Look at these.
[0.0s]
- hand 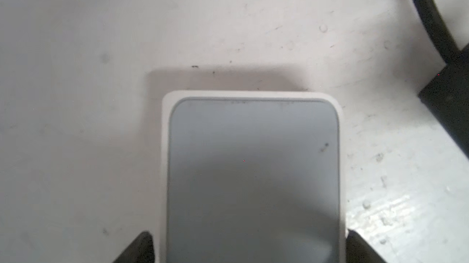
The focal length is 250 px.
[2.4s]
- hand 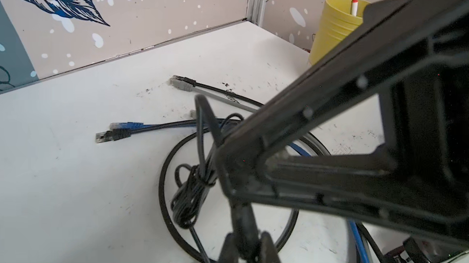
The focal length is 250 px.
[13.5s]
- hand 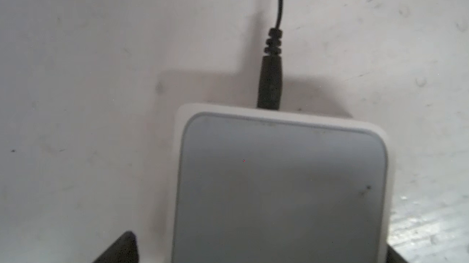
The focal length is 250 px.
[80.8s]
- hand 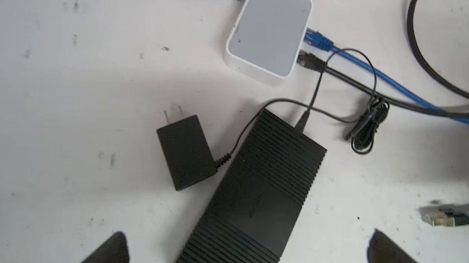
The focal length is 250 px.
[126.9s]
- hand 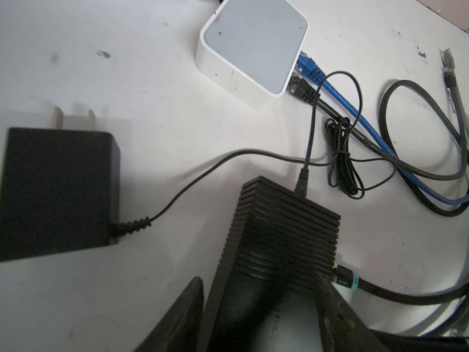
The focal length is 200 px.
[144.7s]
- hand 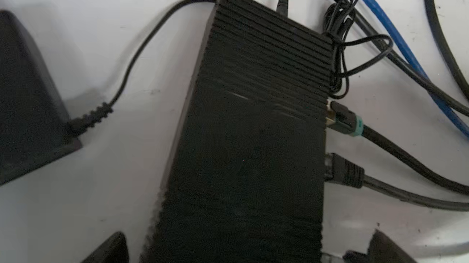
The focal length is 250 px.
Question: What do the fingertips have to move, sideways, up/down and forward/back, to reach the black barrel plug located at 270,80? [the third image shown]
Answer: 1.0 cm to the right, 5.6 cm up and 1.9 cm forward, gripper frame.

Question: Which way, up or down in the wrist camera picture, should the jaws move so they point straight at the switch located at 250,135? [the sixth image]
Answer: The answer is up.

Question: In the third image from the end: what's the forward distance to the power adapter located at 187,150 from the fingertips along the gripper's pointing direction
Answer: Something like 10.0 cm.

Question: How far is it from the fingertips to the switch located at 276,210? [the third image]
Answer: approx 2.8 cm

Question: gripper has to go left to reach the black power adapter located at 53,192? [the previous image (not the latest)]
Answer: Yes

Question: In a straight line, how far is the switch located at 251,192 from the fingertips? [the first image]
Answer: Close to 2.1 cm.

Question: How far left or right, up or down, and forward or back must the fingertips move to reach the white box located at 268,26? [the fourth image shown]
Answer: I'd say 2.6 cm to the right, 4.1 cm up and 19.6 cm forward.

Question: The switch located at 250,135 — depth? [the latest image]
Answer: Approximately 10.6 cm.

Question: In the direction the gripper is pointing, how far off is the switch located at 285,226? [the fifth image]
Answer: Something like 3.0 cm.

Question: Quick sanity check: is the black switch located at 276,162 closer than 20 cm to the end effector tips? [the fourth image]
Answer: Yes

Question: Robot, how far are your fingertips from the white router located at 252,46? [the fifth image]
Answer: I estimate 14.9 cm.

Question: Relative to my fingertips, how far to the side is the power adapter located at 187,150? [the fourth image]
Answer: Looks like 4.6 cm to the left.

